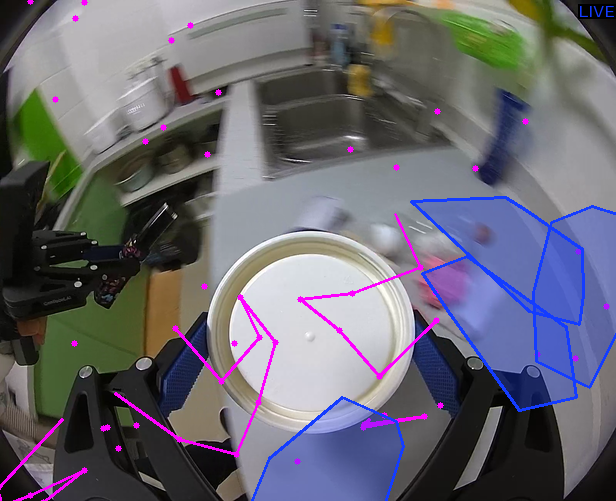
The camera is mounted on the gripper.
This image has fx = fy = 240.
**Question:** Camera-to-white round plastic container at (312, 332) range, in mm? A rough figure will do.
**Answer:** 101 mm

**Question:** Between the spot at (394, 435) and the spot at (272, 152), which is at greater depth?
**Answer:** The spot at (272, 152)

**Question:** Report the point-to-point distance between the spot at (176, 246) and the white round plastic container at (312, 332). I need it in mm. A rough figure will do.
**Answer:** 1332 mm

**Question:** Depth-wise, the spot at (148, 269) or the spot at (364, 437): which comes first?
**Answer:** The spot at (364, 437)

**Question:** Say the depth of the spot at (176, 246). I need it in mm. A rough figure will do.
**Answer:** 1201 mm

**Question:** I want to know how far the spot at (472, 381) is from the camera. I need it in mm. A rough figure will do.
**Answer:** 55 mm

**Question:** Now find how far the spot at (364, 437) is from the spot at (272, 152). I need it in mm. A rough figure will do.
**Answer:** 480 mm

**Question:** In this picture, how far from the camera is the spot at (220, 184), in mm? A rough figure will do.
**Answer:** 406 mm

